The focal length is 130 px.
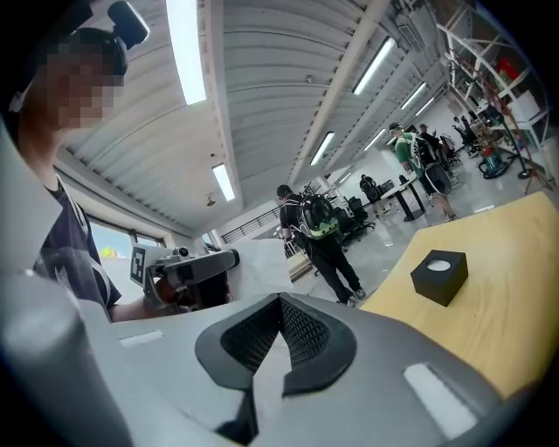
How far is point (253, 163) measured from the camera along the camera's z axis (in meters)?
2.646

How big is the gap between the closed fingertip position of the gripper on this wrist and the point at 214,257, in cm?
9.6

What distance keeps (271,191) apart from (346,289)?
3.629 m

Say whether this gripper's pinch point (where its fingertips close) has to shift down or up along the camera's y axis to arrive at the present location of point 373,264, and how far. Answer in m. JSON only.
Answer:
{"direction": "down", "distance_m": 0.564}

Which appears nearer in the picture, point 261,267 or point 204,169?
point 261,267

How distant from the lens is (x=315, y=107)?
1.941 metres

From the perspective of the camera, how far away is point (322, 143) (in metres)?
2.661

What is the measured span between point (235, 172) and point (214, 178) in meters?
0.475

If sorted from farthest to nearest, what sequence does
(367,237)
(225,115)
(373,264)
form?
1. (367,237)
2. (373,264)
3. (225,115)

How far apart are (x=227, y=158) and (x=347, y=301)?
104.11 inches

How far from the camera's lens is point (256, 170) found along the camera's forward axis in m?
2.927

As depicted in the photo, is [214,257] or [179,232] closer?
[214,257]

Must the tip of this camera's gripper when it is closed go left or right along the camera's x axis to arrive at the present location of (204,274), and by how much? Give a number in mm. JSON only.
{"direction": "left", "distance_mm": 91}

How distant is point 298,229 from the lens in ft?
4.547

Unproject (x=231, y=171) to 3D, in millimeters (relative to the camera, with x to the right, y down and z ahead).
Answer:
(-900, -991, 2208)

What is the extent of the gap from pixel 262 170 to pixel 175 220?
244.5 cm

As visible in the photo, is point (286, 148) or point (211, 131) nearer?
point (211, 131)

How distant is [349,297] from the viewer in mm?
1346

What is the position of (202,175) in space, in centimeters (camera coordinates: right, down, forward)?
(-141.7, -92.5, 209.2)

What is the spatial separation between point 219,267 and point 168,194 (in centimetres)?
272.7

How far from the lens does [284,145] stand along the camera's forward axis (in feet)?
8.491

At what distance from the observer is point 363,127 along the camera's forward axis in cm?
305.1

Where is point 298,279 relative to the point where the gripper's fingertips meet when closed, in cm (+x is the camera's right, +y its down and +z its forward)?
(44.6, 129.4, 305.4)

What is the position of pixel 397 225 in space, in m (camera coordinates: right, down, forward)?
(2.648, -0.012, 2.412)

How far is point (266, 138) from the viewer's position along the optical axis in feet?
7.143

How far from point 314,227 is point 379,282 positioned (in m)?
1.166

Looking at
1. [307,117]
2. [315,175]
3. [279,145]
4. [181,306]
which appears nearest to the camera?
[181,306]
